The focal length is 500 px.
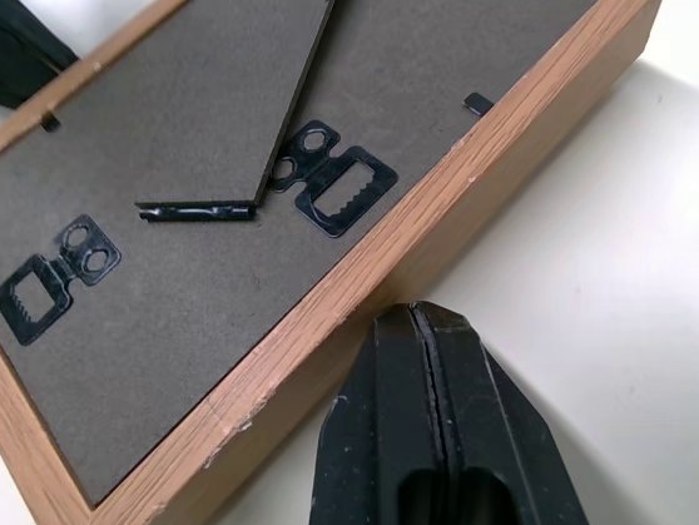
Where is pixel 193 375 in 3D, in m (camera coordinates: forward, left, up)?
(0.094, 0.030, -0.021)

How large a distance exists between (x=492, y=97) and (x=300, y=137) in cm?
4.5

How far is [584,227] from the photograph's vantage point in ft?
0.38

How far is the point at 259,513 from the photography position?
0.324ft

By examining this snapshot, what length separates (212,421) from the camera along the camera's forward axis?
88 millimetres

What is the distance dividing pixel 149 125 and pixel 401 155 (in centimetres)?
7.2

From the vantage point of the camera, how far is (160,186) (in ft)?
0.40

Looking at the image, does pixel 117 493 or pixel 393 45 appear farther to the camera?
pixel 393 45

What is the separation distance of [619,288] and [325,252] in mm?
66

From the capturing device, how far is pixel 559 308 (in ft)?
0.36

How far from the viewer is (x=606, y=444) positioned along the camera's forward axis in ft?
0.31

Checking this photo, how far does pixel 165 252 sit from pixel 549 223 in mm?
90

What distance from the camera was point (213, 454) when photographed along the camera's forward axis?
85 mm

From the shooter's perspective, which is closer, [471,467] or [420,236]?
[471,467]

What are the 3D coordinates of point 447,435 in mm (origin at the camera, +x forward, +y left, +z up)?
(60, -12, -21)

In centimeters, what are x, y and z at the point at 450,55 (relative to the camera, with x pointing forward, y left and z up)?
(11.7, -2.4, 4.9)

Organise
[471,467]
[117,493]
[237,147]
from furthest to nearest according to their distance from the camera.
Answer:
[237,147] → [117,493] → [471,467]

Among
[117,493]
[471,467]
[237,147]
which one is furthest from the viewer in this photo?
[237,147]

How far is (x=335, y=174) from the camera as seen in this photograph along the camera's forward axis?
110 mm

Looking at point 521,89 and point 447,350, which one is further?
point 521,89

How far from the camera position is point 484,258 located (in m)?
0.12

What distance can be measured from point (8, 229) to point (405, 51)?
114 mm

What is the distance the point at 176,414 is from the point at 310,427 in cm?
2.7
